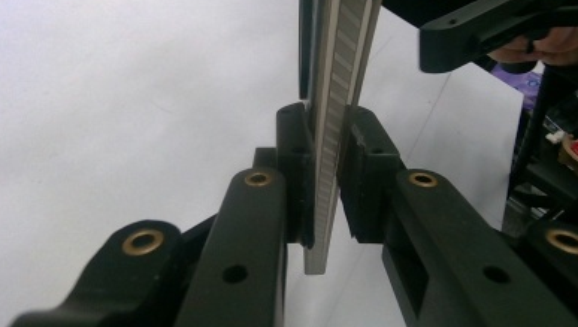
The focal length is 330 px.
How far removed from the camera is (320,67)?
8.3 cm

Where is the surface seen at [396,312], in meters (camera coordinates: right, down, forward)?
(0.076, 0.105, 0.226)

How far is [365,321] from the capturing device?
0.22 m

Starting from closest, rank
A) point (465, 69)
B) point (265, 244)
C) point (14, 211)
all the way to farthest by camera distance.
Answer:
1. point (265, 244)
2. point (14, 211)
3. point (465, 69)

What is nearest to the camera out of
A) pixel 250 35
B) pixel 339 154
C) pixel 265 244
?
pixel 265 244

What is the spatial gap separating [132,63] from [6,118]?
9.7cm

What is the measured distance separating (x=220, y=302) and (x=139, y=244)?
0.03 metres

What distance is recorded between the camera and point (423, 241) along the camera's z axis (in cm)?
6.0

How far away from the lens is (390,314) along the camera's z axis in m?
0.23

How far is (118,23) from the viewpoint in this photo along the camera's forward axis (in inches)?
11.83

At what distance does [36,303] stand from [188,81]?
18.9cm

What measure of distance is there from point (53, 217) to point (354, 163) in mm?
196

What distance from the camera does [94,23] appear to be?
0.958 feet

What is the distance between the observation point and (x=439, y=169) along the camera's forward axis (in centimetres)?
32.0

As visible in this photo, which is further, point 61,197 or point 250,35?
point 250,35

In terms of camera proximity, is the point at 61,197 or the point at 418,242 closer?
the point at 418,242

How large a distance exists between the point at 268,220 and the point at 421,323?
0.119ft

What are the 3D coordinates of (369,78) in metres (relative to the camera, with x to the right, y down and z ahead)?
(0.093, -0.098, 0.367)

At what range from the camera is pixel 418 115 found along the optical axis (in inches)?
14.09

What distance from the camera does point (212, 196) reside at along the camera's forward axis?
0.23 meters

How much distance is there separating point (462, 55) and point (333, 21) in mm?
90

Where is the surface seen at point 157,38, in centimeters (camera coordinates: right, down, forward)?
(-12.3, -11.7, 30.5)

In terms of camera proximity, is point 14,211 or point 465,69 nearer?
point 14,211
